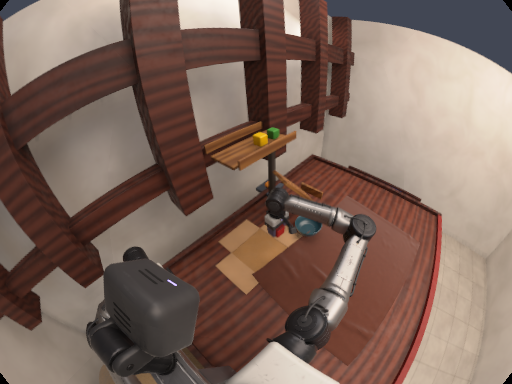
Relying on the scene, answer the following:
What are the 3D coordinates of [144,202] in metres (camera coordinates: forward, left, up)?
(0.664, 0.446, -0.042)

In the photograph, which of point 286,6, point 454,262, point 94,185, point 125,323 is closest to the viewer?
point 125,323

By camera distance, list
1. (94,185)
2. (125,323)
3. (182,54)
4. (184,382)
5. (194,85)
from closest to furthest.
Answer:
(125,323)
(184,382)
(182,54)
(94,185)
(194,85)

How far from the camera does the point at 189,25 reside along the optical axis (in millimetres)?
681

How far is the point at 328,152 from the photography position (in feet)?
8.322

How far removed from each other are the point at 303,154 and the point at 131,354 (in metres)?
2.304

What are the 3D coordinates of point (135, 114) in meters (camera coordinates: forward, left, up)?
(0.741, 0.591, 0.380)

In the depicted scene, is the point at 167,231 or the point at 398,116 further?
the point at 398,116

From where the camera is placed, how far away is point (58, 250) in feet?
1.208

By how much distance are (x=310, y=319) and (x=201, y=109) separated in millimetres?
1116

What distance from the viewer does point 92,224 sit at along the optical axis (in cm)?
51.0

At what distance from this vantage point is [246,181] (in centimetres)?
162.0

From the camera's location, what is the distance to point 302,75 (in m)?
1.188

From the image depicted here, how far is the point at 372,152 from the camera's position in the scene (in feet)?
6.693

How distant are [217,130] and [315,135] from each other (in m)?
1.518

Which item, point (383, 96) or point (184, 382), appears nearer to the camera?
point (184, 382)

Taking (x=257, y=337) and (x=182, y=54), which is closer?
(x=182, y=54)

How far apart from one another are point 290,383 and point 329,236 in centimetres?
84.7

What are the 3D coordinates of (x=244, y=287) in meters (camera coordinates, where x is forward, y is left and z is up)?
(0.786, 0.053, -0.436)

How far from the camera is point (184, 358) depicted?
0.171 meters

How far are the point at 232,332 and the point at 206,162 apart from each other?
2.470 ft

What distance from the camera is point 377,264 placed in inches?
31.23

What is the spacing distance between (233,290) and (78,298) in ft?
3.798
